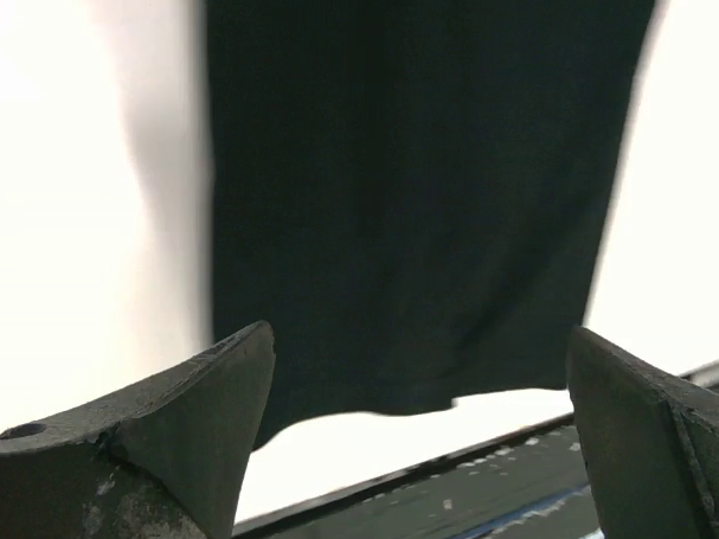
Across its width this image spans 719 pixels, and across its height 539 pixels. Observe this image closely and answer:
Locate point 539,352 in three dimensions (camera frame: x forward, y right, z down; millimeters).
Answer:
(312, 114, 53)

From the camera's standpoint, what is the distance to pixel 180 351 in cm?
24.6

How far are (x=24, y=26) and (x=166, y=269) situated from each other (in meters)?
0.10

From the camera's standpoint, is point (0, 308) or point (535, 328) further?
point (535, 328)

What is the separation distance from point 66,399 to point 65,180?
96 millimetres

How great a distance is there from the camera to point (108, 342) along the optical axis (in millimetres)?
235

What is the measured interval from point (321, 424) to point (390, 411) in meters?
0.04

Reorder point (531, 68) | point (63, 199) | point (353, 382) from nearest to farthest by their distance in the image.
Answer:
point (63, 199) → point (531, 68) → point (353, 382)

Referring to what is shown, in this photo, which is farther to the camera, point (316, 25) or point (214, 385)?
point (316, 25)

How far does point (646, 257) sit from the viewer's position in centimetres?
32.2

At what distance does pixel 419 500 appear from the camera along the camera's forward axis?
32.4cm

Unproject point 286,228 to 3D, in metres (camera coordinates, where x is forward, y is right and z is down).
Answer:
(0.241, -0.033, -0.019)

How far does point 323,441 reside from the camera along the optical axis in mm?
287

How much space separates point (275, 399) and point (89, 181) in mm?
130

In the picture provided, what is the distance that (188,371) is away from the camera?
10.8cm

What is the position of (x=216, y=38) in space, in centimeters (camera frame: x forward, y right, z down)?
(21.0, -5.5, -9.1)

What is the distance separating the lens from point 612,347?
0.377 feet

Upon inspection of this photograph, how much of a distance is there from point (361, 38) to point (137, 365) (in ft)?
0.57

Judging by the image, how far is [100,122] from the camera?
208 mm

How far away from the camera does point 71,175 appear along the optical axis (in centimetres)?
21.1

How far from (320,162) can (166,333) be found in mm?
103

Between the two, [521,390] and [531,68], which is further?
[521,390]

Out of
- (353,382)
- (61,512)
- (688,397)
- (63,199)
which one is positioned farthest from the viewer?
(353,382)
